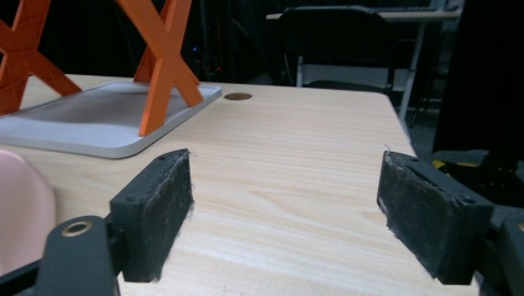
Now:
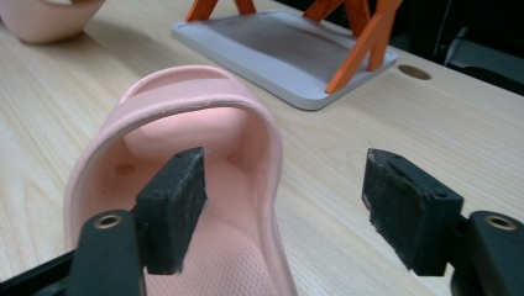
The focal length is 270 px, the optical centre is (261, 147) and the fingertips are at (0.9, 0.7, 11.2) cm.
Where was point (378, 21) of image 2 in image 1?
[161, 65]
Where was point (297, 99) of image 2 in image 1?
[111, 151]
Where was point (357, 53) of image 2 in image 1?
[155, 95]
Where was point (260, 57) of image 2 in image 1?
[74, 127]
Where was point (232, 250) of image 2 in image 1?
out of view
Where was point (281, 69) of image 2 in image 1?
[95, 131]
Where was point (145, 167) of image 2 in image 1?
out of view
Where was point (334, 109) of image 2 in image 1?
[156, 147]
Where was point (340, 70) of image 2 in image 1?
[145, 113]
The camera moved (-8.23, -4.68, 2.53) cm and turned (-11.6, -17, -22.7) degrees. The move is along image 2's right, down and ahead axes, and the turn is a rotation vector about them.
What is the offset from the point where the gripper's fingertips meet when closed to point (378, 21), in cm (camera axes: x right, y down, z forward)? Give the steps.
Match in image 1: (161, 65)
Lens distortion: small
With the camera's turn undone = (161, 65) rotated by (11.6, 17, 22.7) degrees = (290, -12)
Shift in x = 290 - 378 = -88 px
Pixels from centre = 290 - 261 = 29 px
Depth = (focal length * move right - pixels from centre * move ahead) / shift = (270 * (-8.23) - 29 * 2.53) / (-88) = (-2222.1 - 73.37) / (-88) = -2295.47 / (-88) = 26.1 cm
Right of the camera ≈ 11.4 cm
Down from the camera ≈ -12.3 cm
Offset = (right, down, depth) - fingertips = (11.4, -12.3, 26.1) - (0.9, 0.7, 11.2) = (10.5, -13.0, 14.9) cm
Between the fingers? no
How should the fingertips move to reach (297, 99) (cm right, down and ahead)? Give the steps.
Match in image 1: (111, 151)
Lens distortion: small
With the camera's turn undone = (111, 151) rotated by (11.6, 17, 22.7) degrees = (218, 60)
Shift in x = 218 - 297 = -79 px
Pixels from centre = 218 - 261 = -43 px
Depth = (focal length * move right - pixels from centre * move ahead) / shift = (270 * (-8.23) - (-43) * 2.53) / (-79) = (-2222.1 - (-108.79)) / (-79) = -2113.31 / (-79) = 26.8 cm
Right of the camera = (x - centre x) * depth / focal length = (297 - 261) * 26.8 / 270 = 3.6 cm
Down from the camera = (y - centre y) * depth / focal length = (99 - 147) * 26.8 / 270 = -4.8 cm
Offset = (right, down, depth) - fingertips = (3.6, -4.8, 26.8) - (0.9, 0.7, 11.2) = (2.7, -5.5, 15.6) cm
Between the fingers? no
